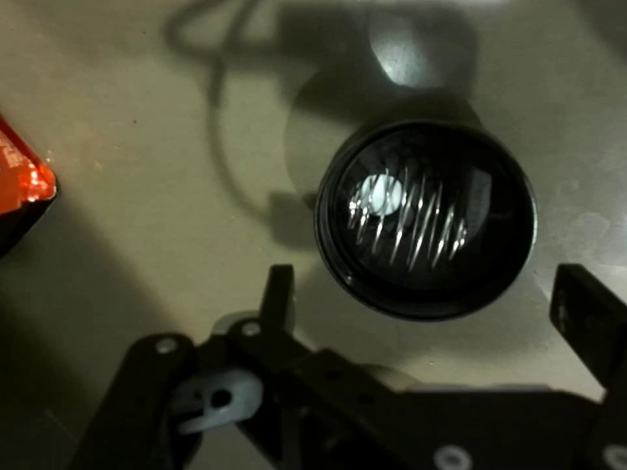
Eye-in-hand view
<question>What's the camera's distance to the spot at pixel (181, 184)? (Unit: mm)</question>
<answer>288 mm</answer>
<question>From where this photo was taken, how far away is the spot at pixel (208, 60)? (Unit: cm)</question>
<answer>25.3 cm</answer>
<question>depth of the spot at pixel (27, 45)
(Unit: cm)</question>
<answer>27.8 cm</answer>
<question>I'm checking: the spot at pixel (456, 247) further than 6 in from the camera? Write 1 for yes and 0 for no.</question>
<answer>1</answer>
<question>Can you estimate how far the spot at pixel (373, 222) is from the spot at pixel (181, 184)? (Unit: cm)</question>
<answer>12.4 cm</answer>
